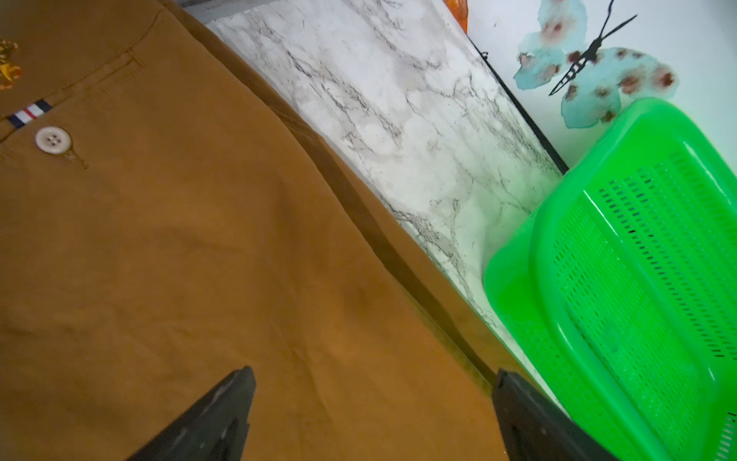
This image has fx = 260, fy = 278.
The fingertips will meet the cloth at pixel (200,248) after a gripper-frame move of 10.2 cm left, 1.1 cm up and 7.2 cm forward.
